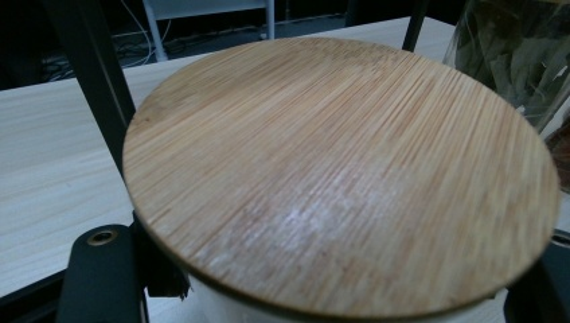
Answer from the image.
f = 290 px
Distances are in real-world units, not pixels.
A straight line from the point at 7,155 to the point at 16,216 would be 8.3 centimeters long.
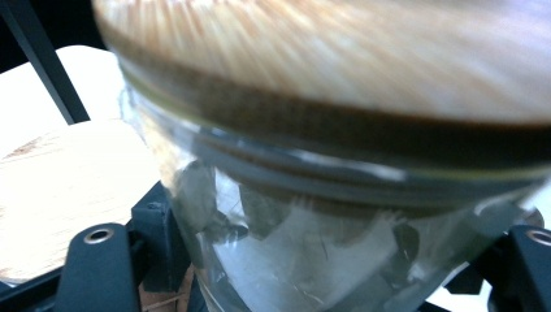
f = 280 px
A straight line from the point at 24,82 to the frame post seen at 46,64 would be 25.5 centimeters long.
